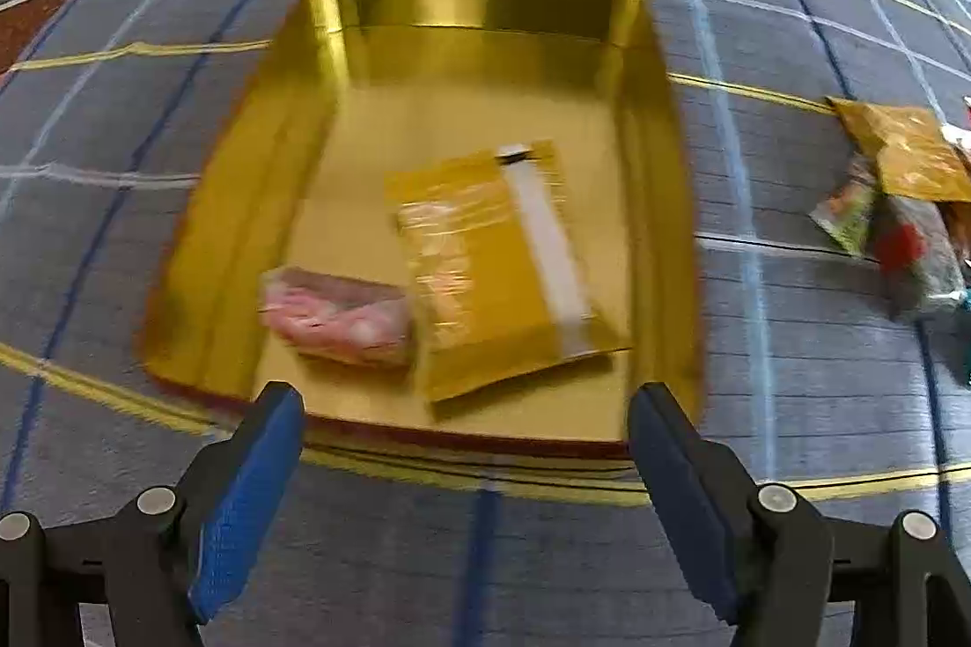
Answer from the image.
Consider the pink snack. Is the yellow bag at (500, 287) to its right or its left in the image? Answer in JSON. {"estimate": "right"}
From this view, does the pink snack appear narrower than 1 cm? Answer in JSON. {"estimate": false}
